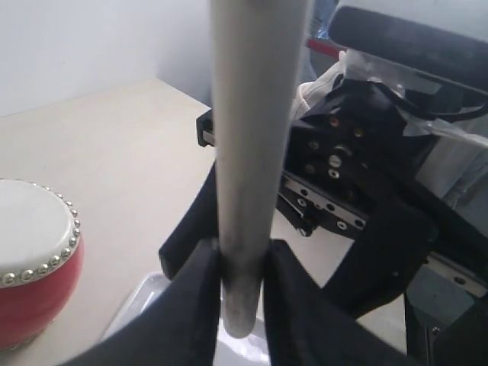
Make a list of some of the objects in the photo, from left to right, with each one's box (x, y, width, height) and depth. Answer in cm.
1. red toy drum: [0, 180, 83, 169]; 30.8 cm
2. white plastic tray: [101, 272, 169, 94]; 41.9 cm

